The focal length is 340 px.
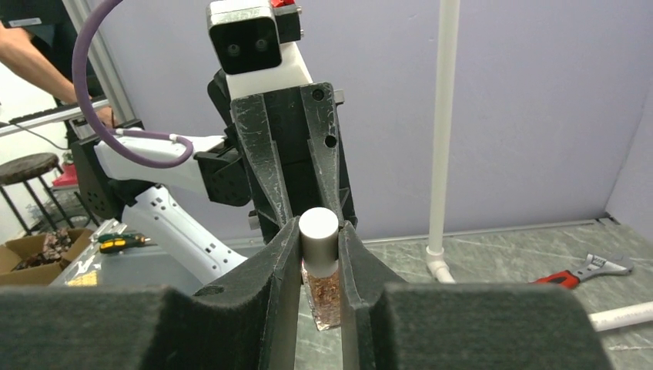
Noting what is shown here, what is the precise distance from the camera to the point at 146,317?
1.24 inches

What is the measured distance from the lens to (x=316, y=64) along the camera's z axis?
2.044 feet

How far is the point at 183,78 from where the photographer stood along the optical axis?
63.9 centimetres

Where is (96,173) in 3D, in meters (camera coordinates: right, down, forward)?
(-0.301, -0.012, 0.423)

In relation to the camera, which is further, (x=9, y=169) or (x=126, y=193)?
(x=9, y=169)

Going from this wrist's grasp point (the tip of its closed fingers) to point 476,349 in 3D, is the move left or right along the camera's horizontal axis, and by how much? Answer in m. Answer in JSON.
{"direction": "right", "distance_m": 0.018}

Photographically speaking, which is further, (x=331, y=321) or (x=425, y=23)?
(x=425, y=23)

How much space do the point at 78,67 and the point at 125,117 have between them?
52.6cm

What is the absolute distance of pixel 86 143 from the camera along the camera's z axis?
40.7cm

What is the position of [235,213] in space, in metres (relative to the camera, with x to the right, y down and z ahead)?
(-0.236, 0.072, 0.811)

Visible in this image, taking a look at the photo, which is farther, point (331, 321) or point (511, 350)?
point (331, 321)

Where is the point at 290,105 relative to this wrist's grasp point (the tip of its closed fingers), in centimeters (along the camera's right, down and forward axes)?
(-2.2, -7.1, 7.4)

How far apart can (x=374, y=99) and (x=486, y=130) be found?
242 millimetres

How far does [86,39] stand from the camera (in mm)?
201

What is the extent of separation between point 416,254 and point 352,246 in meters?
0.64

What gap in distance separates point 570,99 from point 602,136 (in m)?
0.12

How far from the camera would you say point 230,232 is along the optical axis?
2.751ft

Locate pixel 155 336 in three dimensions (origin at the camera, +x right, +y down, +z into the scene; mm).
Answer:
(-17, 15, 32)

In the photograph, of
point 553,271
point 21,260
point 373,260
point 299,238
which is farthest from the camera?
point 21,260

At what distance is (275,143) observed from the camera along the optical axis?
20.9cm

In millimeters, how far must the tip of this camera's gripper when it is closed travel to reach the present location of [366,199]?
624

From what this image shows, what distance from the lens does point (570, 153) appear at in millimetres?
709

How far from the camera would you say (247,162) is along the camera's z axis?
21.0cm

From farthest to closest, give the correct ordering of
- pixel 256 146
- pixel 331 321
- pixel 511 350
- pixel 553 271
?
pixel 553 271
pixel 256 146
pixel 331 321
pixel 511 350

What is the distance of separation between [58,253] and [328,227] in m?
1.58

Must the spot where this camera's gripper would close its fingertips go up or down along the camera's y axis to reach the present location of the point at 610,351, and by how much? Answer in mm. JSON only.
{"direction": "down", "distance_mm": 227}

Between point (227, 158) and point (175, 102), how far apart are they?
407mm
